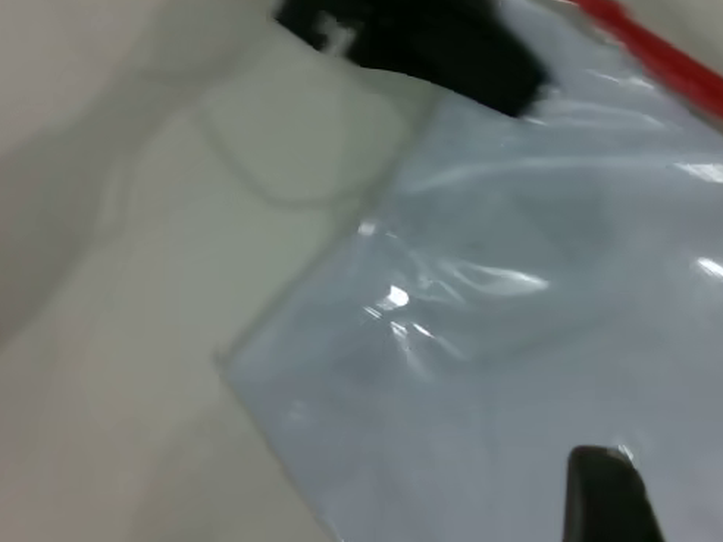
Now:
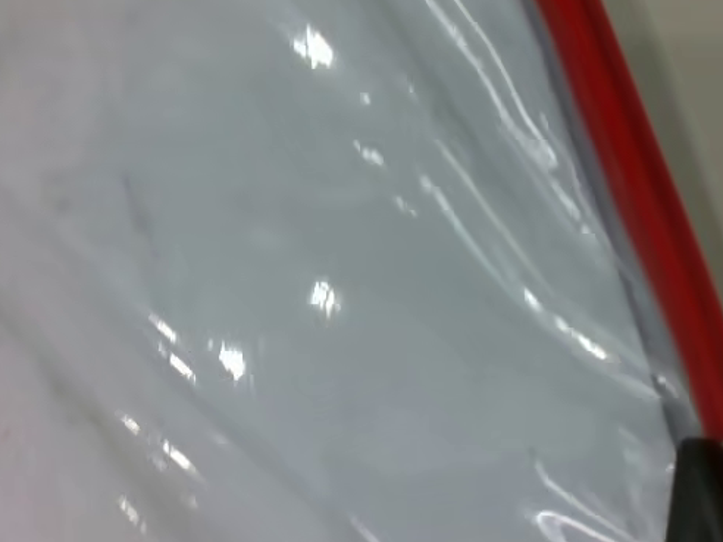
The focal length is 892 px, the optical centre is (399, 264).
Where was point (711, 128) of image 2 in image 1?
out of view
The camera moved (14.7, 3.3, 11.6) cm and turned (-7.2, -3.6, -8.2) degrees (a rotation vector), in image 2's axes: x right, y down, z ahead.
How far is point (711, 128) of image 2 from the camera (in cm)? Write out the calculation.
In image 1: out of view, so can't triangulate
Depth by eye ~ 15.9 cm
